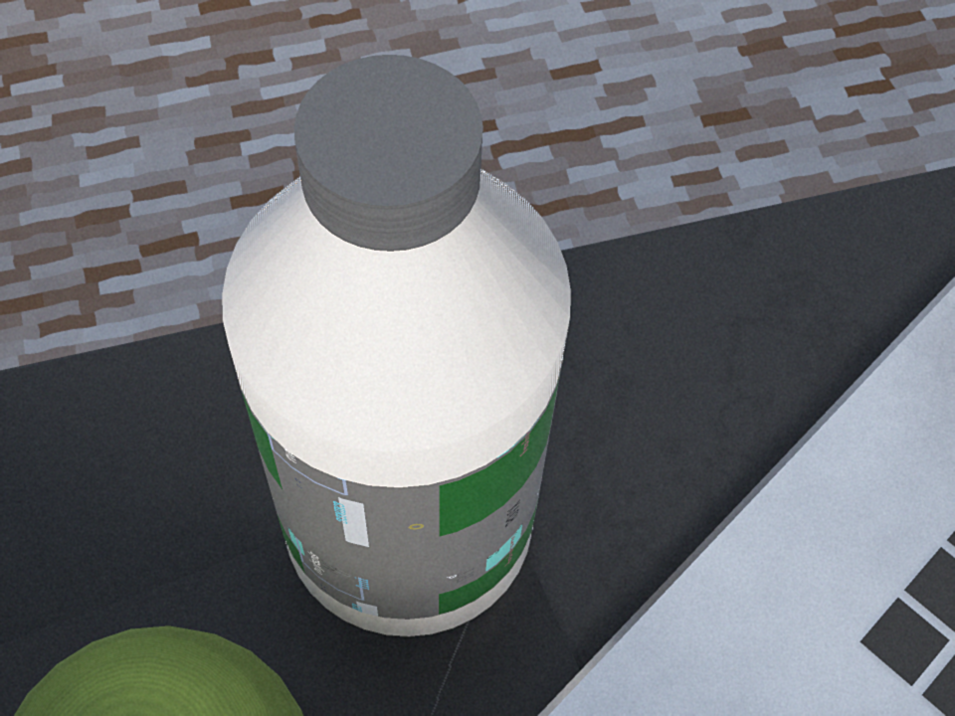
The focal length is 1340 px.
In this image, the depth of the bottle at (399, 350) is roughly 231mm.
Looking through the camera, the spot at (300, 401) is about 241mm away.
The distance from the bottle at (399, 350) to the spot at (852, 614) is 166mm.
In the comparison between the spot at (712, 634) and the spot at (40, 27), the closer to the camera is the spot at (712, 634).
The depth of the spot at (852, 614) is 339mm.
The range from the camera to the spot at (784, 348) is 389mm.
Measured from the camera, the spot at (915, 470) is 358mm away.
